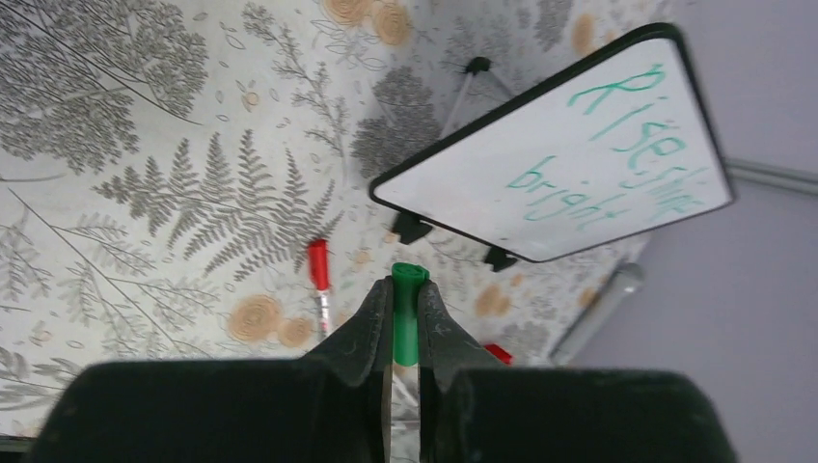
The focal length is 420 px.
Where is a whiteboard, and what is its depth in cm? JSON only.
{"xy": [584, 166], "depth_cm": 30.0}
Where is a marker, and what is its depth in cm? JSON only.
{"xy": [316, 250], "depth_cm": 31.3}
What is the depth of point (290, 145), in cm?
28.1
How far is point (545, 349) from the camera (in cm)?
67.7
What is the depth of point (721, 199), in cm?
37.6
